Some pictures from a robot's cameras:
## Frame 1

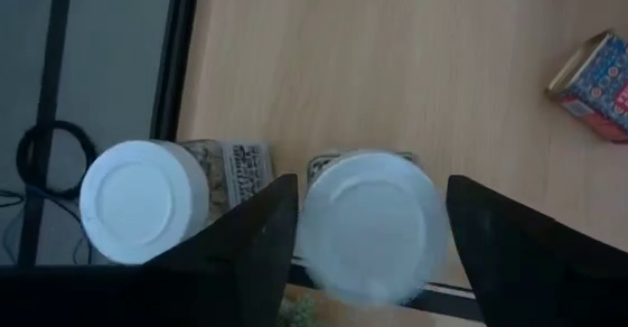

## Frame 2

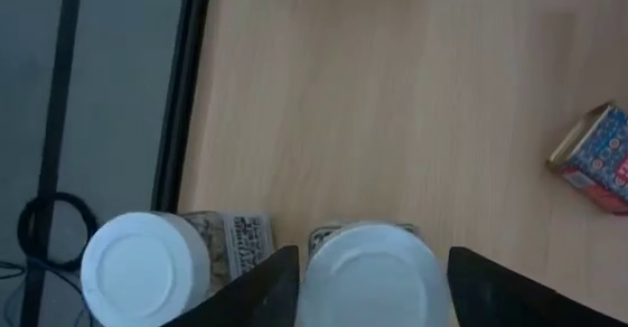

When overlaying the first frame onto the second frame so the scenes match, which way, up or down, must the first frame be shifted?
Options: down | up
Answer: down
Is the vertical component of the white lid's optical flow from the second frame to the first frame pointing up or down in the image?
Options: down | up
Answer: up
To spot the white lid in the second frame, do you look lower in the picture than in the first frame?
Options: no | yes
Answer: yes
